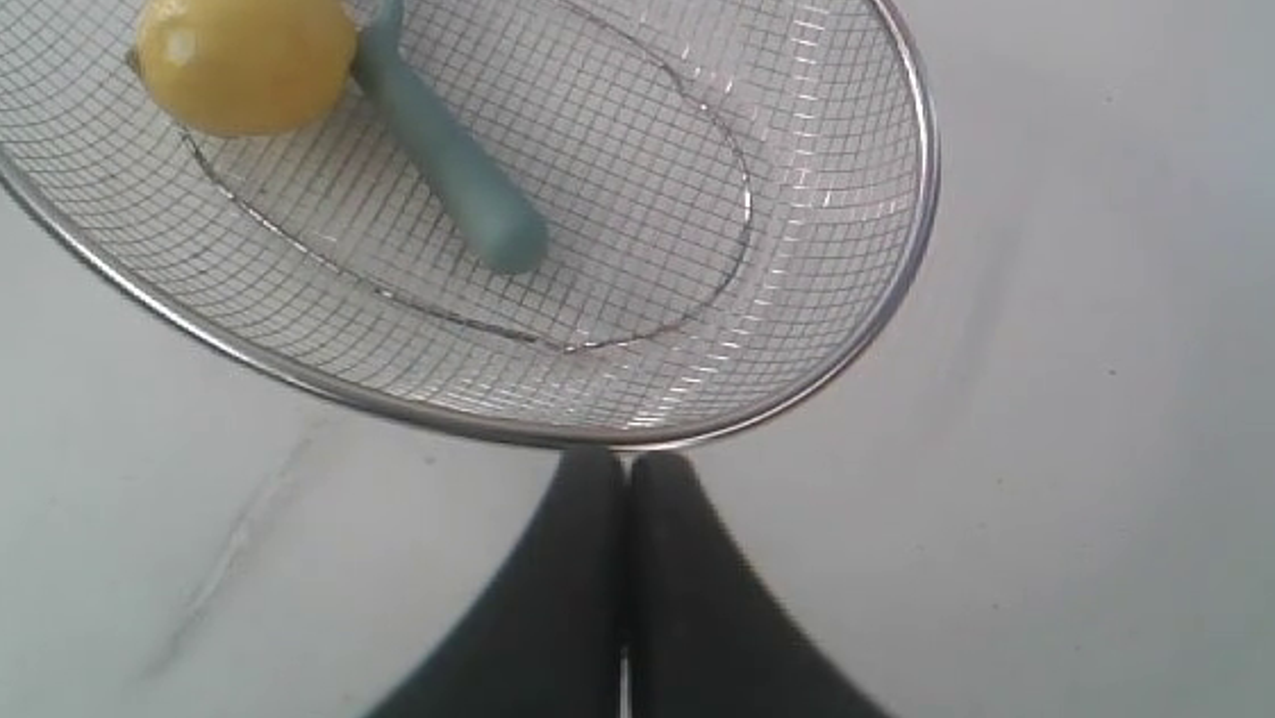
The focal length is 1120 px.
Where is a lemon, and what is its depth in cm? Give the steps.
Position in the image: (246, 37)
Edge pixels: (137, 44), (355, 44)
Size in pixels = 355 - 137 = 218 px
Actual size ≈ 6.4 cm
Depth = focal length * actual size / size in pixels = 1120 * 6.4 / 218 = 32.9 cm
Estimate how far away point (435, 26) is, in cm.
40.7
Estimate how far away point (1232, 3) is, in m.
0.429
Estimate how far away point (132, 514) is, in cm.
34.6
